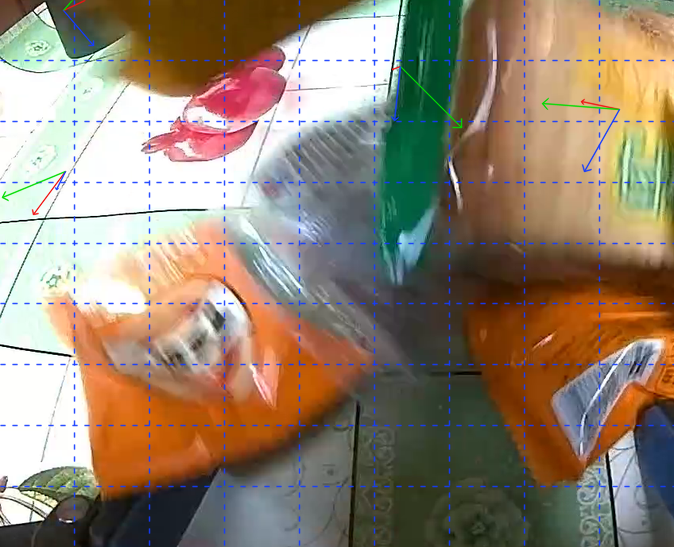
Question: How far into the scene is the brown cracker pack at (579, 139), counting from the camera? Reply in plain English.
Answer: The image puts the brown cracker pack at (579, 139) at a depth of 82mm.

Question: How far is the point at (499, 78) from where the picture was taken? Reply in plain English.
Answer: From where the picture was taken, the point at (499, 78) is about 82mm away.

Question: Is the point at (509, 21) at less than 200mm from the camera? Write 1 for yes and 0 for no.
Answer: 1

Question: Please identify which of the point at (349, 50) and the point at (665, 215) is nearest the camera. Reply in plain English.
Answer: Between the point at (665, 215) and the point at (349, 50), the nearer to the camera turns out to be the point at (665, 215).

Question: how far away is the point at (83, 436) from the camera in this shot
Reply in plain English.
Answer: The camera sees the point at (83, 436) at a depth of 125mm.

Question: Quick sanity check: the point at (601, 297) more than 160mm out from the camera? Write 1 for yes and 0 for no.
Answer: 0

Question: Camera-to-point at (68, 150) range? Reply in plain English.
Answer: The point at (68, 150) sits 205mm from the camera.

